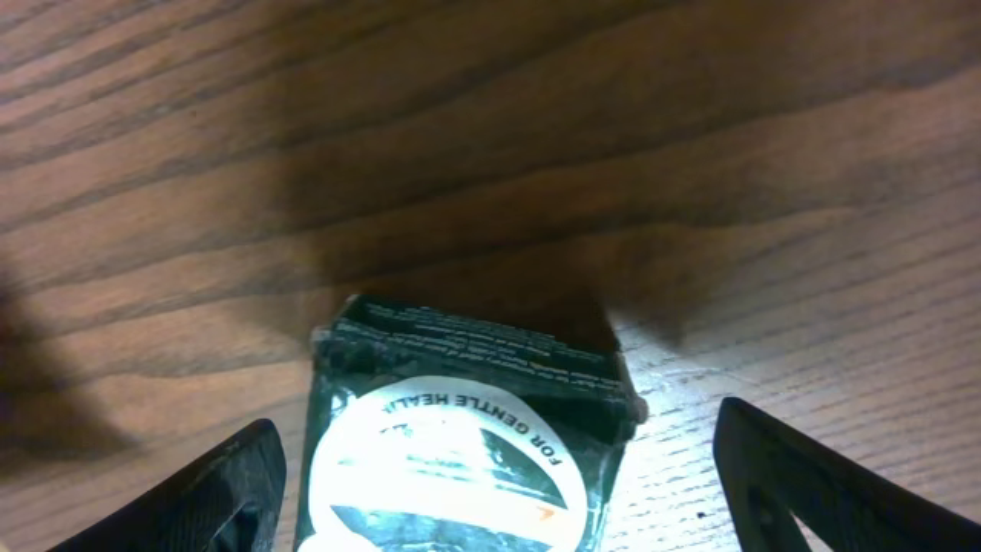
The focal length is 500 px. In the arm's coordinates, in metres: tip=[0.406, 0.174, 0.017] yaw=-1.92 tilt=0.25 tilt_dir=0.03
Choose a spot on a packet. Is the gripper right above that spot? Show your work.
Packet: pixel (471, 416)
Going straight down, the gripper lands at: (484, 456)
Error right in the image: about -0.002 m
Error up in the image: about 0.010 m
Image right, in the arm's axes = (cos(yaw), sin(yaw)) = (cos(-1.92), sin(-1.92)) = (-0.342, -0.940)
Image up, in the arm's axes = (-sin(yaw), cos(yaw)) = (0.940, -0.342)
Move = error right * image right + error up * image up = -0.002 * (-0.342, -0.940) + 0.010 * (0.940, -0.342) = (0.010, -0.002) m
New position = tip + move = (0.406, 0.174) + (0.010, -0.002) = (0.416, 0.172) m
Distance to move = sqrt(0.010^2 + (-0.002)^2) = 0.010 m
Lined up (within 0.02 m)? 0.010 < 0.02, so yes
